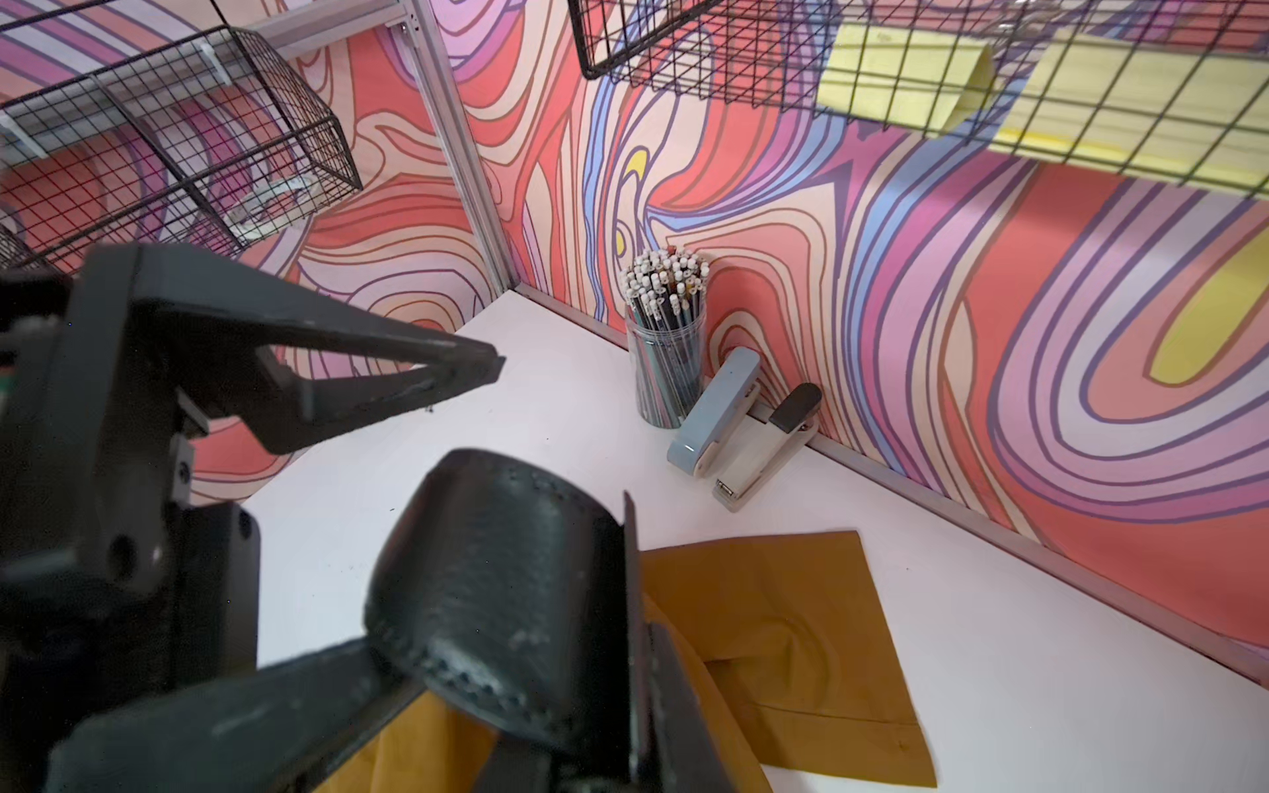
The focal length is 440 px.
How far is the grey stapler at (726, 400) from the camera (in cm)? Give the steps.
Actual size: about 15.2 cm
Edges: (680, 468), (758, 354)
Size in the image = sqrt((758 - 680)^2 + (468 - 354)^2) = 138 px
Distance from the camera = focal length * actual size / size in the image = 440 * 15.2 / 138 = 48.5 cm
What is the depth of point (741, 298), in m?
0.498
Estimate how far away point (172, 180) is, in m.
0.440
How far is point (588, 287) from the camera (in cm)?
66.9
